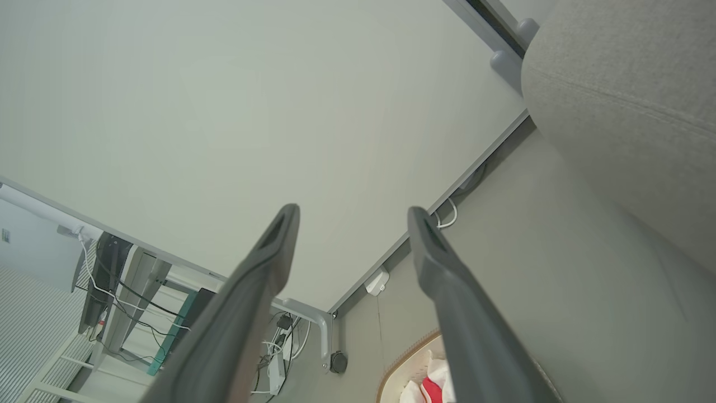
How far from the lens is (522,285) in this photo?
55.1cm

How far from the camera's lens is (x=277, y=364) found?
130.2 cm

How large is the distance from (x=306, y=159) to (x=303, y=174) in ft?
0.150

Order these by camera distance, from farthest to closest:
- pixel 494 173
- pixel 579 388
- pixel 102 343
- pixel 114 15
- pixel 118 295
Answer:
1. pixel 102 343
2. pixel 118 295
3. pixel 494 173
4. pixel 114 15
5. pixel 579 388

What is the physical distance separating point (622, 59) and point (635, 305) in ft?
1.257

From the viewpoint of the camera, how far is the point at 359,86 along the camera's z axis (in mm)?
620

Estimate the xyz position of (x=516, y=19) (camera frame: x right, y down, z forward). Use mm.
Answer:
(349, -388, 570)

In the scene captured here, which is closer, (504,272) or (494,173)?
(504,272)

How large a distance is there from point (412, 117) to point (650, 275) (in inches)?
20.48

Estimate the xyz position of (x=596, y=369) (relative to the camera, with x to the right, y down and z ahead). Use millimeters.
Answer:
(365, 255, 389)

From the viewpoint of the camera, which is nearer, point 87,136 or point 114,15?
point 114,15

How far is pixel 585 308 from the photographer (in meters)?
0.442

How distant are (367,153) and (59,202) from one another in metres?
0.879

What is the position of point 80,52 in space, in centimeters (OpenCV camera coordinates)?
(-58.3, -31.3, 54.8)

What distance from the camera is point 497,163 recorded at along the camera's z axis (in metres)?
0.777

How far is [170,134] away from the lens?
65.2 centimetres

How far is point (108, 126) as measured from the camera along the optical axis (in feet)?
2.079

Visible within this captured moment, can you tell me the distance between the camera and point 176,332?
4.948 feet

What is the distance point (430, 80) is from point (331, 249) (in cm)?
55.2

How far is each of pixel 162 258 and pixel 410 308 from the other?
0.791 metres

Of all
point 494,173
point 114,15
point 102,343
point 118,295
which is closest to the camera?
point 114,15

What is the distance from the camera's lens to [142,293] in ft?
3.546

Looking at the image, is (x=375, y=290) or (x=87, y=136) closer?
(x=87, y=136)
